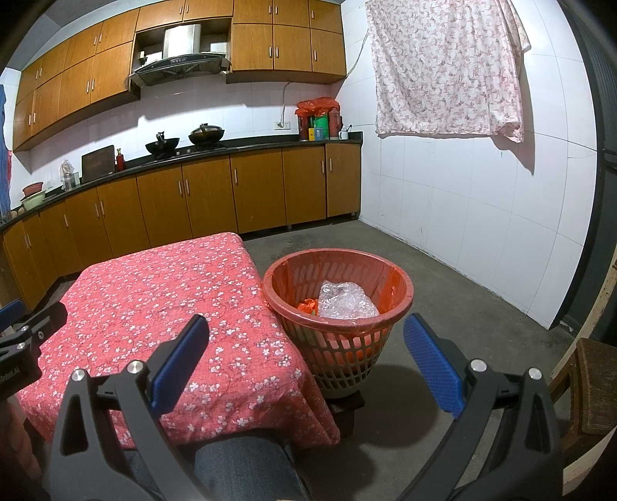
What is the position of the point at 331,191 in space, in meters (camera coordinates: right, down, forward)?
(0.209, -0.530, 2.045)

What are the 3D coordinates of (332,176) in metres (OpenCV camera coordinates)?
(0.219, -0.650, 1.989)

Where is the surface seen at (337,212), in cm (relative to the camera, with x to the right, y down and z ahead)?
(27.1, -35.7, 215.4)

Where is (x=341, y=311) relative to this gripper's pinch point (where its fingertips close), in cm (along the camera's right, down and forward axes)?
(6.2, 7.7, 30.2)

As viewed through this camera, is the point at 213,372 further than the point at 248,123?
No

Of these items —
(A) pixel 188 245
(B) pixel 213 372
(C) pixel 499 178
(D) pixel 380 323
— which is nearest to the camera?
(B) pixel 213 372

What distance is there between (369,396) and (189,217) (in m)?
1.67

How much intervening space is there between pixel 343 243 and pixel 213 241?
1.28 meters

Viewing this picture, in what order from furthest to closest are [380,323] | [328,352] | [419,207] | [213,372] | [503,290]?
[419,207] → [503,290] → [328,352] → [380,323] → [213,372]

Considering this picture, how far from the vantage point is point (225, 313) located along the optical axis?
35.1cm

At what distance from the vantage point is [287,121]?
2163mm

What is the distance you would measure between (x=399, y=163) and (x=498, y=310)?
4.004ft

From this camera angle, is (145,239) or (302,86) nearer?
(145,239)

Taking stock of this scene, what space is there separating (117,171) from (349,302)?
92.90 inches

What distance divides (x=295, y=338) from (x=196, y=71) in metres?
2.31

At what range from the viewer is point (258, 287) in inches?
16.61

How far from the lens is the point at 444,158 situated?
3.981ft

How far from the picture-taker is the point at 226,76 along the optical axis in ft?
5.69

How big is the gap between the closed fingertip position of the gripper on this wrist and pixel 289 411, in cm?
19.2

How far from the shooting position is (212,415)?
206 mm

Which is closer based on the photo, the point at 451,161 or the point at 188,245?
the point at 188,245

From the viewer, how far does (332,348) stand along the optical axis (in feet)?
1.17

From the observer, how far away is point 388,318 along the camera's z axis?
0.32 meters

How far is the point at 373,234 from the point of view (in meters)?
1.95

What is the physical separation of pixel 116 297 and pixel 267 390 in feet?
1.31

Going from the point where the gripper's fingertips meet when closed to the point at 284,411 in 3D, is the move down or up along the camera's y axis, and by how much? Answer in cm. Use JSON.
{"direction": "down", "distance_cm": 15.4}

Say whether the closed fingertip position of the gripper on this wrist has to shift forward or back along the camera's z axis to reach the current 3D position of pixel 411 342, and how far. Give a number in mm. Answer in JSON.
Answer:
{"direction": "back", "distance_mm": 28}
